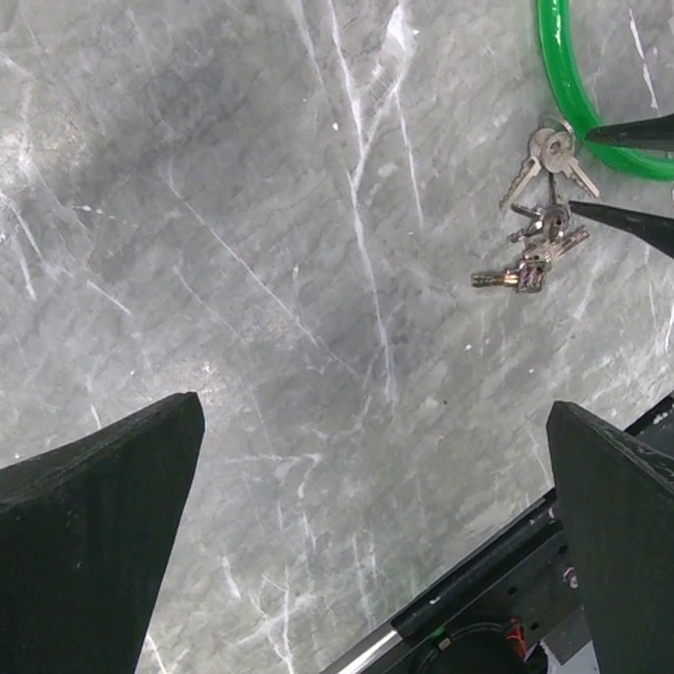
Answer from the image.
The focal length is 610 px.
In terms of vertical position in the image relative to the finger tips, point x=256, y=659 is further down.
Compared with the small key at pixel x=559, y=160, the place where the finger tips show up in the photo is lower.
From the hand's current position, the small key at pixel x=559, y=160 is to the right.
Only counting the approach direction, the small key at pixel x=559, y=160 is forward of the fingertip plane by 177 millimetres.
